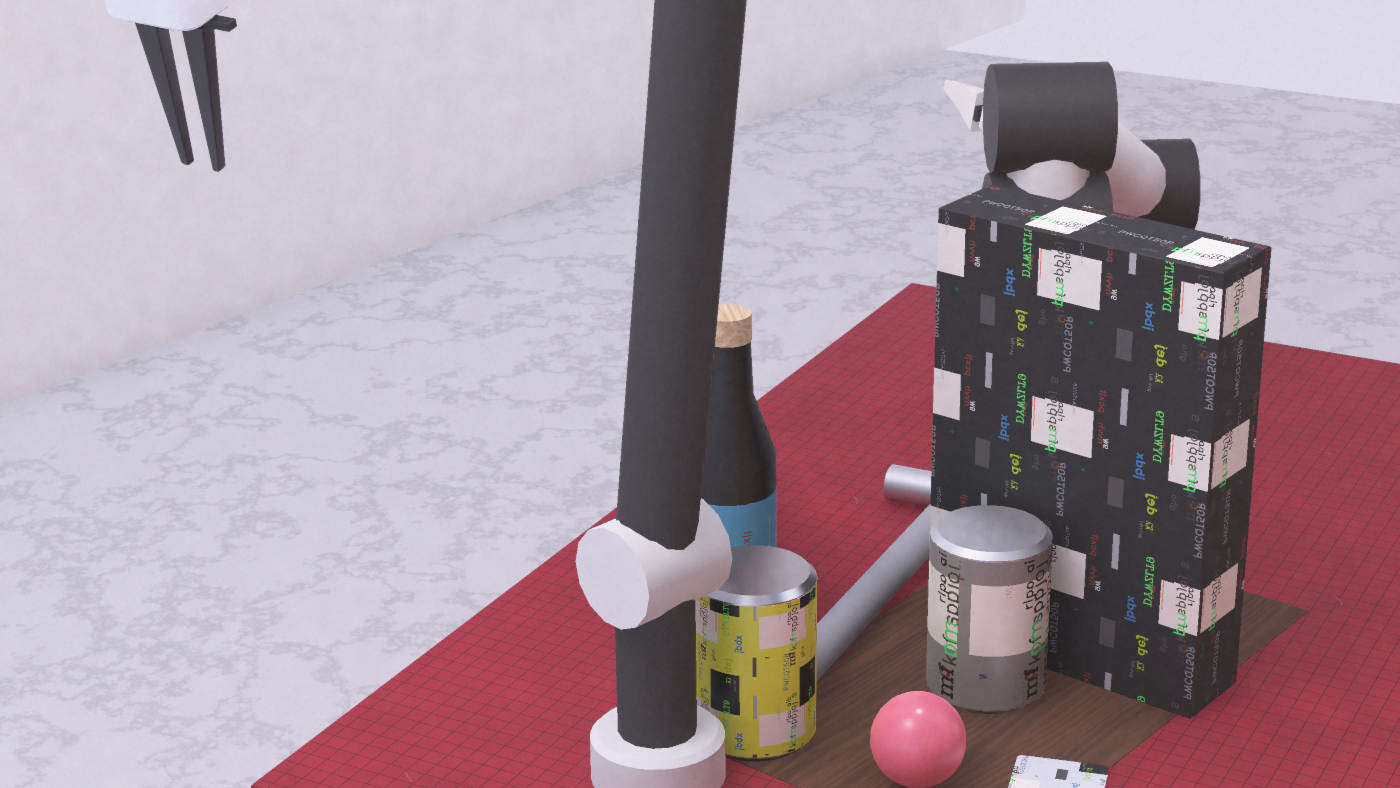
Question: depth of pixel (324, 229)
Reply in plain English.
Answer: 4.79 m.

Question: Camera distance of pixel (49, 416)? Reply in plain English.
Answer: Maybe 4.22 m.

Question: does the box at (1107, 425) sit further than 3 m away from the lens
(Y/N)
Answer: N.

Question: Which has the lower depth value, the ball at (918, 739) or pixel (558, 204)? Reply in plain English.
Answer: It's the ball at (918, 739).

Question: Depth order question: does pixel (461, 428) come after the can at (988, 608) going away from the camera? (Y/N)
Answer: Y.

